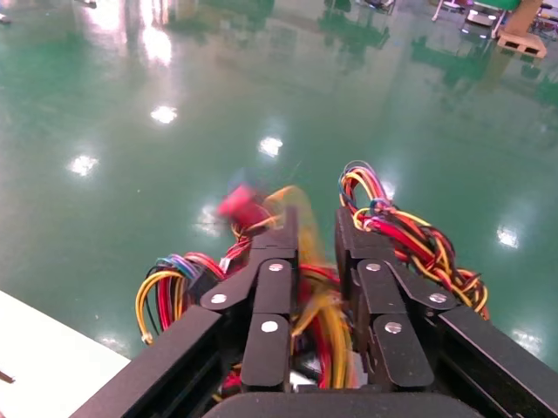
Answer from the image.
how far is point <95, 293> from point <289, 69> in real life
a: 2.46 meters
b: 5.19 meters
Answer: a
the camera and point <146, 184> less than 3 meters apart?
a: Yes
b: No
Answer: a
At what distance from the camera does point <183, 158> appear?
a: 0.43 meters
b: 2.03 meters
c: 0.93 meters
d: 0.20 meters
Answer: b
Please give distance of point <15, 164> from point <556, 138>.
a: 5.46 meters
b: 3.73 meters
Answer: b
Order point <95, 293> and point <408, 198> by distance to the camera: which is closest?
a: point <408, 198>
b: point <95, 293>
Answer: b
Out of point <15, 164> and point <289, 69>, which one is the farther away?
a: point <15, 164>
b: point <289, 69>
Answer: b
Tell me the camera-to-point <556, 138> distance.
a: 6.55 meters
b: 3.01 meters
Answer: b
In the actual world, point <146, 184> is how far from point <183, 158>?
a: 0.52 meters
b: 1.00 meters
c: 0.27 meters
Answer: c
